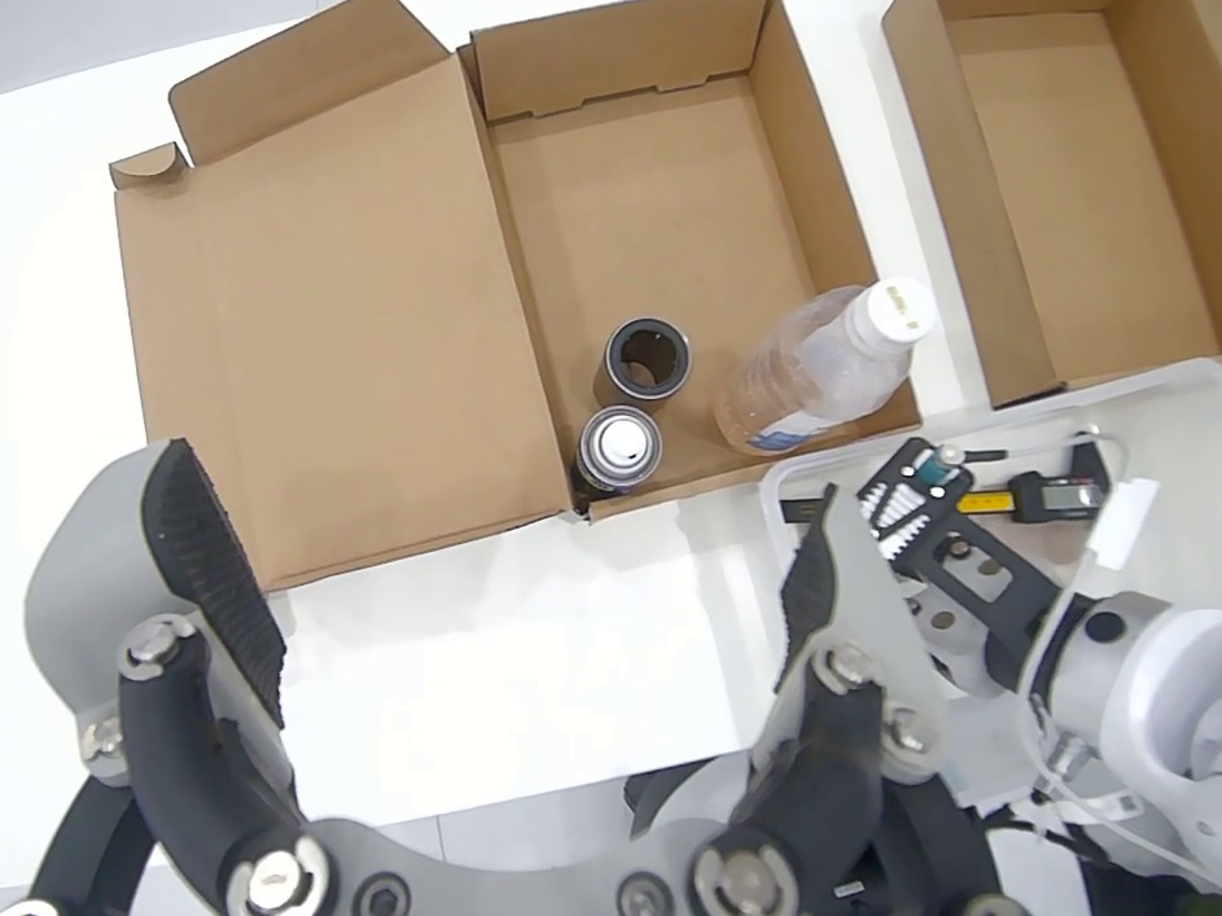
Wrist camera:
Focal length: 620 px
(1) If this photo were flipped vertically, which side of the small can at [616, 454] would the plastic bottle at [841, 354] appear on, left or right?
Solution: right
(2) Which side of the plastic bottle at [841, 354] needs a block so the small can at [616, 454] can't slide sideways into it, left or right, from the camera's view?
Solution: left
